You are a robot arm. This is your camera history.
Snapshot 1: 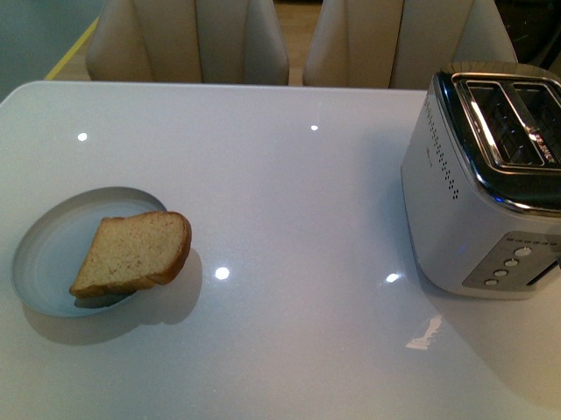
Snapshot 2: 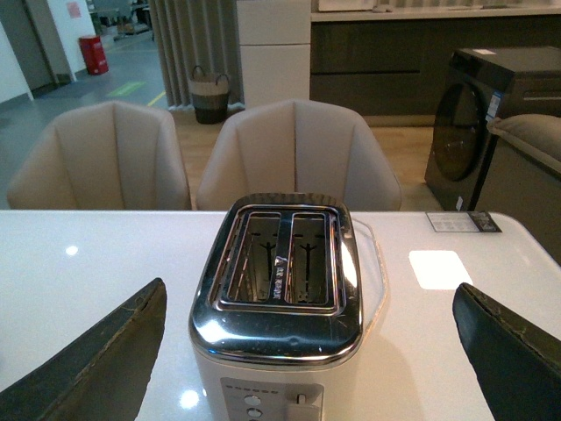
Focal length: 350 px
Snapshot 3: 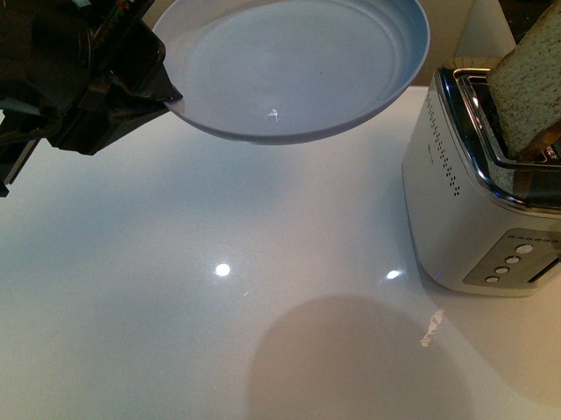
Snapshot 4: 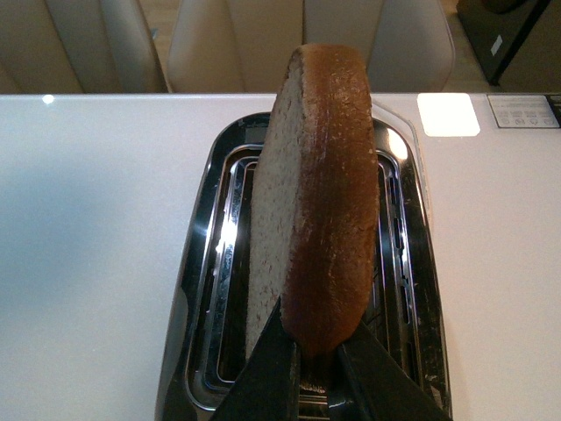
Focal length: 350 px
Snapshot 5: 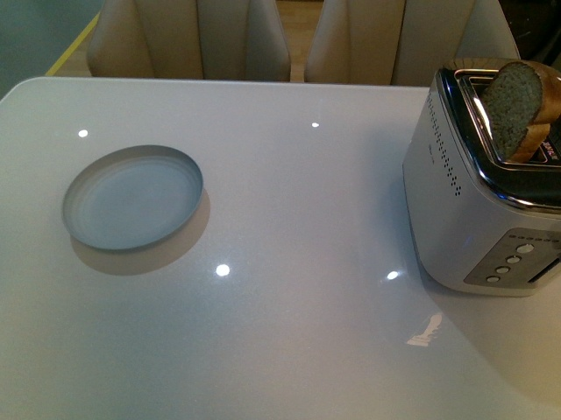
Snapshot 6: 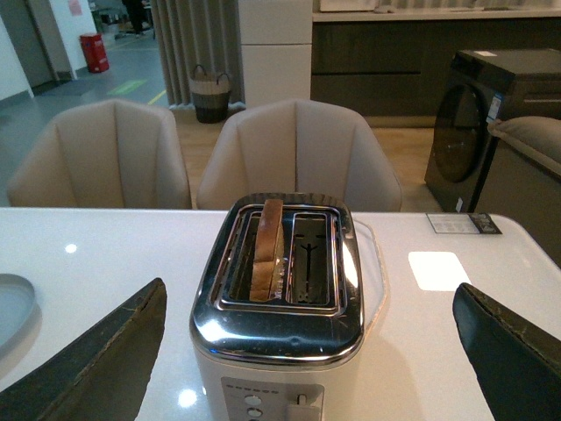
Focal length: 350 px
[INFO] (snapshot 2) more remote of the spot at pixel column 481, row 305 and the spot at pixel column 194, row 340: The spot at pixel column 194, row 340.
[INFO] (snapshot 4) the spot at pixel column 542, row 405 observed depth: 33.5 centimetres.
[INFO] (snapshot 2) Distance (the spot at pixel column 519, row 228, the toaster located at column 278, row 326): 66.9 centimetres.
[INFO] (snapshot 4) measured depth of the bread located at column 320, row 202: 7.1 centimetres.
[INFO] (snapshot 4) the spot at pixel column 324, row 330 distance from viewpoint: 7.2 centimetres.
